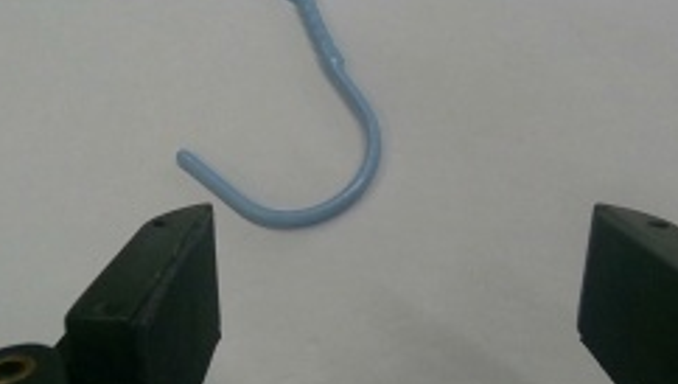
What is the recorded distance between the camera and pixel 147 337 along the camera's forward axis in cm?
6.7

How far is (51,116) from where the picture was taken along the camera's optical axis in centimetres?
20.1

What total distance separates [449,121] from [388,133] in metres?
0.018

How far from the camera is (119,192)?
7.27 inches

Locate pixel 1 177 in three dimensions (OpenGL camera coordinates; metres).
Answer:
(-0.107, 0.004, -0.193)

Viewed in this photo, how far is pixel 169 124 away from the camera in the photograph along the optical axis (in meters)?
0.193

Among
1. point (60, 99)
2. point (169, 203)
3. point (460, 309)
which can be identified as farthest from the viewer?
point (60, 99)

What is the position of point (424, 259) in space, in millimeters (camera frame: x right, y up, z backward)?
(23, -18, -163)

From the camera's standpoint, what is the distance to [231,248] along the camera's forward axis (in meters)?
0.172

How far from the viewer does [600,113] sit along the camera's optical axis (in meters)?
0.175

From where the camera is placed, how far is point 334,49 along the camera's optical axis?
194 mm

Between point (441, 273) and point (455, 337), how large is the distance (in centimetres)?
1.7

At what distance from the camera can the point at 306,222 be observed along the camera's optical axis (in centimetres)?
17.0

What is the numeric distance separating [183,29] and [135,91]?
28 mm

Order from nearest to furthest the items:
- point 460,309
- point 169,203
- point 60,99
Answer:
point 460,309 < point 169,203 < point 60,99

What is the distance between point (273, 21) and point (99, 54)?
0.199ft

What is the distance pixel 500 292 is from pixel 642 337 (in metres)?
0.072

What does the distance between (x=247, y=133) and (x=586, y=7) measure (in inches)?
4.44

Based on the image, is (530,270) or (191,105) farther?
(191,105)

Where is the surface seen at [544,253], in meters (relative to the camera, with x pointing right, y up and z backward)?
(0.054, -0.016, -0.159)

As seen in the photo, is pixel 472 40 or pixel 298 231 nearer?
pixel 298 231

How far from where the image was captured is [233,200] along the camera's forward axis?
17.6 cm

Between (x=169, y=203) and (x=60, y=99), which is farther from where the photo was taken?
(x=60, y=99)
